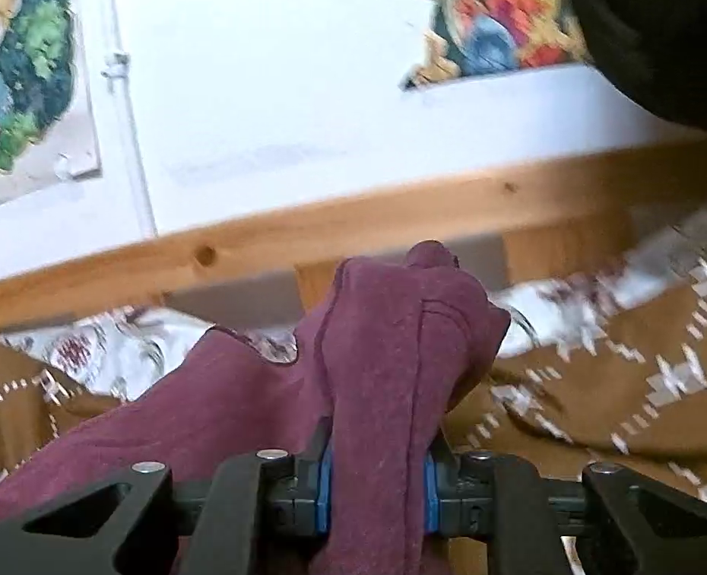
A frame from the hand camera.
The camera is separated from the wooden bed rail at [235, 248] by 20.6 in.
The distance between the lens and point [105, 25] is 21.8 in.
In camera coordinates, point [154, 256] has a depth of 21.2 in.
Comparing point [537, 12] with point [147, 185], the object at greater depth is point [147, 185].
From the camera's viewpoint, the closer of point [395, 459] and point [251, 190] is point [395, 459].
